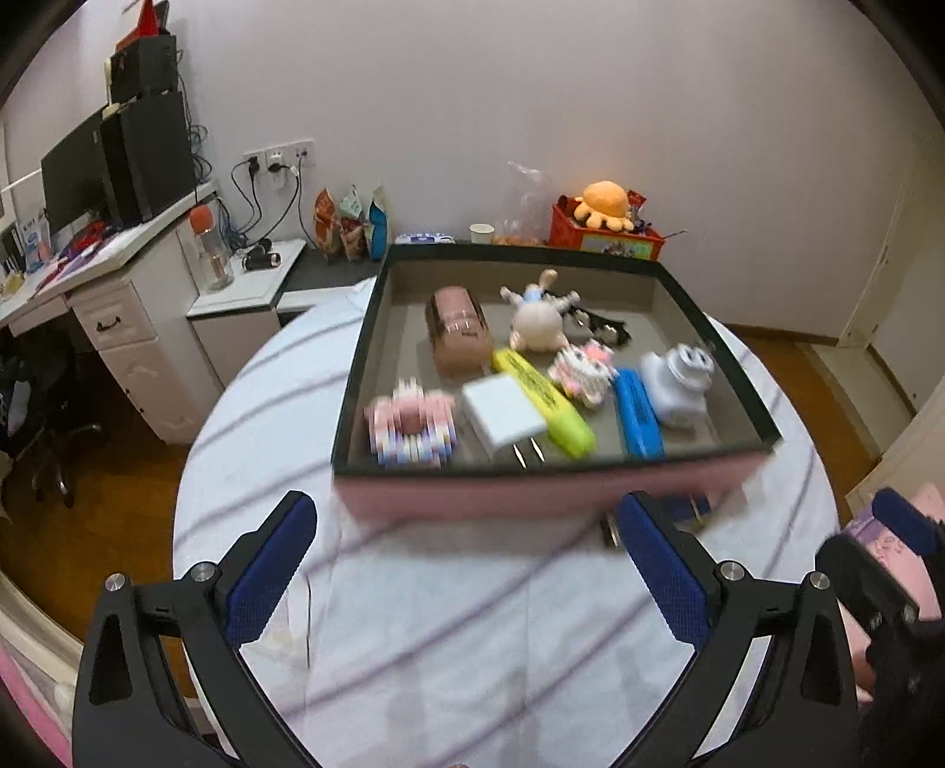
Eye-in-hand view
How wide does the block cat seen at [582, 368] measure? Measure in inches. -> 1.8 inches
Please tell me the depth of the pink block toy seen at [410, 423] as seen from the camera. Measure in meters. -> 0.220 meters
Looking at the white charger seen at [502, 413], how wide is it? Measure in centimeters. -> 4.1 centimeters
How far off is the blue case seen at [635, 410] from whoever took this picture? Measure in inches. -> 9.6 inches
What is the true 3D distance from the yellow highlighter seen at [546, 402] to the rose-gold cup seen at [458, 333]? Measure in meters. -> 0.078 meters
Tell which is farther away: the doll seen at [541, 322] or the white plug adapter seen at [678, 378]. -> the doll
